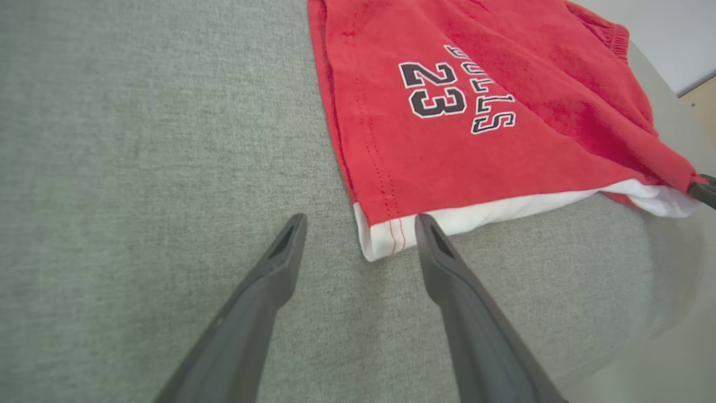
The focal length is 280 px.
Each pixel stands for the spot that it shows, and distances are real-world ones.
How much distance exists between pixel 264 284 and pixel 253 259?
1.21 inches

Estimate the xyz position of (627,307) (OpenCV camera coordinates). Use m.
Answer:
(0.180, 0.075, 0.170)

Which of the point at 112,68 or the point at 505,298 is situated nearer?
the point at 112,68

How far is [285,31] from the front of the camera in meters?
0.136

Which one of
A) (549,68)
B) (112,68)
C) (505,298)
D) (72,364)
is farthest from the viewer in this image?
(549,68)

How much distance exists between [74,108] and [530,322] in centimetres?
22.2

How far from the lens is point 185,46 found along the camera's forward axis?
0.380ft

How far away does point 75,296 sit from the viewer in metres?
0.081

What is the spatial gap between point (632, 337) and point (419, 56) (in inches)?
8.82

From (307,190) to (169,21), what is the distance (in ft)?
0.323

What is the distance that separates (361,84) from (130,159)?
101mm

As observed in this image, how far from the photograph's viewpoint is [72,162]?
0.294 feet

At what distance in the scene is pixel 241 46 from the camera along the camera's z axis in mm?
124

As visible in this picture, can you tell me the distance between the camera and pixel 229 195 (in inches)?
4.06

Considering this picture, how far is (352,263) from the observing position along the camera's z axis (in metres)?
0.112

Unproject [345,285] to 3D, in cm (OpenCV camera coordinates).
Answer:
(-0.4, 3.7, 10.9)

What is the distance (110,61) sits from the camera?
0.104 metres

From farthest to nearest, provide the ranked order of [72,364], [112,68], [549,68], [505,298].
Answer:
[549,68] → [505,298] → [112,68] → [72,364]

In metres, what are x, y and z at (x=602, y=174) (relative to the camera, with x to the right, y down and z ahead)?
(0.153, -0.012, 0.164)

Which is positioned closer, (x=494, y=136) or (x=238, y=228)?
(x=238, y=228)

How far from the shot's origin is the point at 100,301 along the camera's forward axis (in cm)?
8.3

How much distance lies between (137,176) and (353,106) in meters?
0.090

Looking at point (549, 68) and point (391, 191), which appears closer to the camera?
point (391, 191)
